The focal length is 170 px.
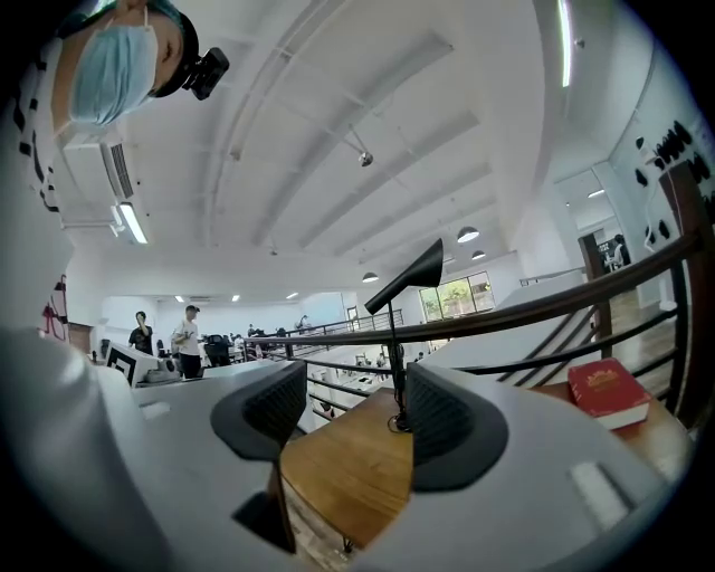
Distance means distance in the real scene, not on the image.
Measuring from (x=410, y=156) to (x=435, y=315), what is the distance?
21.010ft

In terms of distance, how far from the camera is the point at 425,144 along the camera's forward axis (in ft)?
9.025

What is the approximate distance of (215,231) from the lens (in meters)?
3.719

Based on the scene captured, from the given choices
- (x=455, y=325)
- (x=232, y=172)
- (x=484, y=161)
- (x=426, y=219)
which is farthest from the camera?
(x=426, y=219)

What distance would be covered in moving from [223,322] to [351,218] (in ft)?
19.299

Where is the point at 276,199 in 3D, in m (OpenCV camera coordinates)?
(-1.799, -1.901, 3.518)

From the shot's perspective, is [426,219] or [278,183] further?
[426,219]

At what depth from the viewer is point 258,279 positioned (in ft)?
17.318

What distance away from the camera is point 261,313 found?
5961mm

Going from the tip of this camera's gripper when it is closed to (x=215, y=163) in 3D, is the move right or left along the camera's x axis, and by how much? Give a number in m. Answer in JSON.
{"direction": "left", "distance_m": 2.267}

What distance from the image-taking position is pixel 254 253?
16.772 feet

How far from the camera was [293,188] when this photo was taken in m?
3.284

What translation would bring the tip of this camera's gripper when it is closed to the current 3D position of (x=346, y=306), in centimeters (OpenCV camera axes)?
(-28.7, 101.6, 687.6)

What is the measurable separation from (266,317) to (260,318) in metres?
0.218

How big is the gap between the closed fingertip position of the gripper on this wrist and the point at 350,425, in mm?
818

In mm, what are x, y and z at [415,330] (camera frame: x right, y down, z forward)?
(323, 260, 845)

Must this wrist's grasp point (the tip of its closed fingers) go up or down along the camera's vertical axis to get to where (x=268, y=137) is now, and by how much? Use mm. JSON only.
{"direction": "up", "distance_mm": 2327}

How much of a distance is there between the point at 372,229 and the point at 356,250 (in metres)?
1.249

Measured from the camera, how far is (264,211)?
3764mm

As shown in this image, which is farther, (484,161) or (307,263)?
(307,263)

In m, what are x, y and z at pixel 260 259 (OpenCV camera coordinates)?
(-3.132, -0.718, 5.263)

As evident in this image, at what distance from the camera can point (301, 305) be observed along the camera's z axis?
21.508 feet

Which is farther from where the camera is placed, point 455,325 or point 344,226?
point 344,226

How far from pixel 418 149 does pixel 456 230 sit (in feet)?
12.808

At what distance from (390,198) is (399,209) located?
64.8cm

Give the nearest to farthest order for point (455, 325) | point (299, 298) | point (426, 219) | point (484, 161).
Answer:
1. point (455, 325)
2. point (484, 161)
3. point (426, 219)
4. point (299, 298)

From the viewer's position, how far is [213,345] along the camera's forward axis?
2864 millimetres
